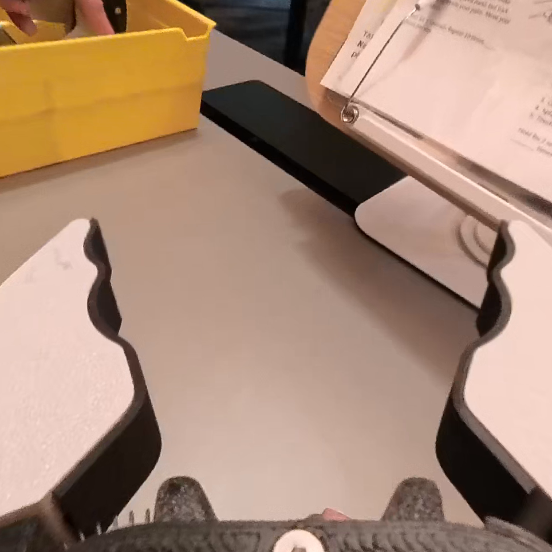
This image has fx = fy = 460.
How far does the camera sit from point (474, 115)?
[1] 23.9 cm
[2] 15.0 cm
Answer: [1]
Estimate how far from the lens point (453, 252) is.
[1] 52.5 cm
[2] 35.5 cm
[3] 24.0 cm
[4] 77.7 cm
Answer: [2]
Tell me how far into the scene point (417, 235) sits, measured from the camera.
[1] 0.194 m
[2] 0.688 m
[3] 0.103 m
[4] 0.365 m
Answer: [4]
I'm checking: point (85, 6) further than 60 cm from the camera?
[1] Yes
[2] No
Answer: [2]
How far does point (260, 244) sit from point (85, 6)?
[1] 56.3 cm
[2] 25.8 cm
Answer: [2]
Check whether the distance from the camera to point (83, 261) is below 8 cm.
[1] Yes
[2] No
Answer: [2]
